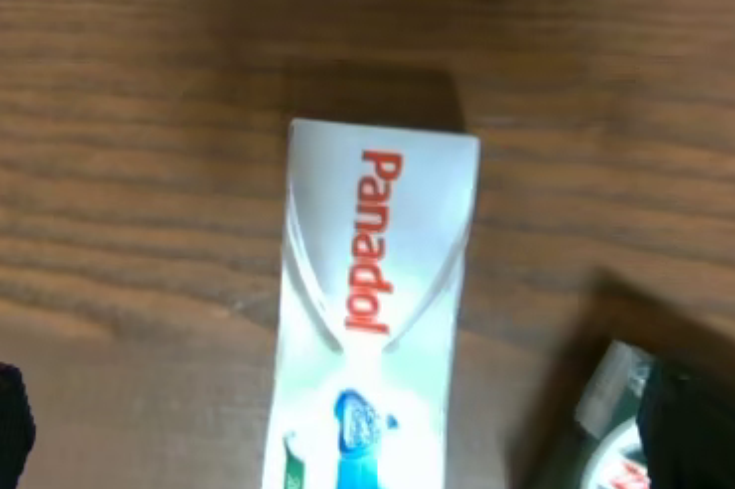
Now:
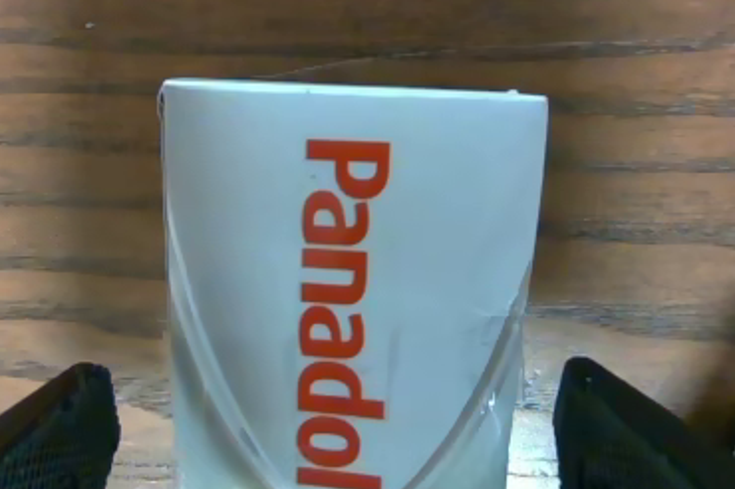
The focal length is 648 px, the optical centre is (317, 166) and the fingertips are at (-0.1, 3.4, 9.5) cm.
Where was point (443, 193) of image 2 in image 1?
[426, 180]
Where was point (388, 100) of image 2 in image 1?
[403, 134]
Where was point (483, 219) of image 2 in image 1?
[445, 194]
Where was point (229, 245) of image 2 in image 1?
[321, 200]
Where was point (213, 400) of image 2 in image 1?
[304, 280]
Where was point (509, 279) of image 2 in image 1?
[456, 225]
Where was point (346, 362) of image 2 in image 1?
[375, 262]
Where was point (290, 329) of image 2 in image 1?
[347, 244]
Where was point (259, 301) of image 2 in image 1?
[331, 228]
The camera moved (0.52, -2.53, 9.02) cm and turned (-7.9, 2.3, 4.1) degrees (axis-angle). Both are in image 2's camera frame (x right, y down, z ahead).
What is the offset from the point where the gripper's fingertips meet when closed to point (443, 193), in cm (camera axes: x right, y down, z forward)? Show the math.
Same point in image 1: (426, 180)
Lens distortion: small
Corrected for the turn = (426, 180) rotated by (7.9, -2.3, -4.1) degrees = (398, 84)
Parallax in y = 84 − 193 = -109 px
Pixels from centre = 84 − 166 = -82 px
Depth = (focal length × move down − pixels from centre × move ahead) / parallax = (648 × (-2.53) − (-82) × 9.02) / (-109) = (-1639.44 − (-739.64)) / (-109) = -899.8 / (-109) = 8.3 cm
Right of the camera = (x − centre x) × depth / focal length = (443 − 317) × 8.3 / 648 = 1.6 cm
Down from the camera = (y − centre y) × depth / focal length = (193 − 166) × 8.3 / 648 = 0.3 cm
Offset = (right, down, depth) − fingertips = (1.6, 0.3, 8.3) − (-0.1, 3.4, 9.5) = (1.7, -3.1, -1.2) cm
Between the fingers? no
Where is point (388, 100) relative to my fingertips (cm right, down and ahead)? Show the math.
Same point in image 1: (403, 134)
Lens distortion: small
Corrected for the turn = (403, 134) rotated by (7.9, -2.3, -4.1) degrees = (372, 38)
Parallax in y = 38 − 100 = -62 px
Pixels from centre = 38 − 166 = -128 px
Depth = (focal length × move down − pixels from centre × move ahead) / parallax = (648 × (-2.53) − (-128) × 9.02) / (-62) = (-1639.44 − (-1154.56)) / (-62) = -484.88 / (-62) = 7.8 cm
Right of the camera = (x − centre x) × depth / focal length = (388 − 317) × 7.8 / 648 = 0.9 cm
Down from the camera = (y − centre y) × depth / focal length = (100 − 166) × 7.8 / 648 = -0.8 cm
Offset = (right, down, depth) − fingertips = (0.9, -0.8, 7.8) − (-0.1, 3.4, 9.5) = (1.0, -4.2, -1.7) cm
Between the fingers? no
